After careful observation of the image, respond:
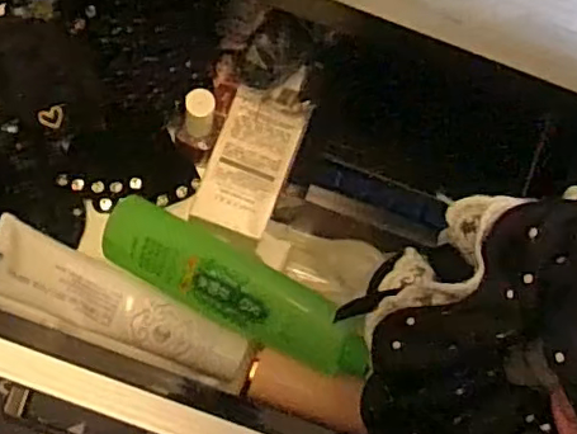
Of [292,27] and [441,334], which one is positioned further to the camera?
[292,27]

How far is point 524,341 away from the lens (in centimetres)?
30.1

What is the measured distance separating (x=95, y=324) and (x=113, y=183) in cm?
9.3

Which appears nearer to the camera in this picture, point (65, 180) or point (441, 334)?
point (441, 334)

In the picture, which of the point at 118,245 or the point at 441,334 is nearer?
the point at 441,334

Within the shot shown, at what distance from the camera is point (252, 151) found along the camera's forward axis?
465 millimetres

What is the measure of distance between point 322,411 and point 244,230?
12.4 cm

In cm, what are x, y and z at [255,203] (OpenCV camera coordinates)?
(-2.2, -0.8, 45.5)

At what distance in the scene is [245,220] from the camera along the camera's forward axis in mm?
453

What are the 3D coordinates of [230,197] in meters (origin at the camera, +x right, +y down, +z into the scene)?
(-0.038, -0.012, 0.455)

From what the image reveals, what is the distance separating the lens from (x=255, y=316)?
0.41 metres

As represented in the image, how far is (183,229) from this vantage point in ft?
1.44

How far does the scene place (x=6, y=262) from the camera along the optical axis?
1.453ft

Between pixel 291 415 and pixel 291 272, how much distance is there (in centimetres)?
9.6

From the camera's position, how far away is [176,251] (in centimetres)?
42.8

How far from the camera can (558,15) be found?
0.972ft

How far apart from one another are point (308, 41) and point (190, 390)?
0.753 feet

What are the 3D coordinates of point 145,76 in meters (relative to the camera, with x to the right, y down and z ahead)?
(-0.091, -0.087, 0.453)

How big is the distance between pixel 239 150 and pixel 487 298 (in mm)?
209

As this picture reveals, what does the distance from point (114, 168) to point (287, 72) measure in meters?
0.13

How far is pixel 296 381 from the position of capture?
426 millimetres
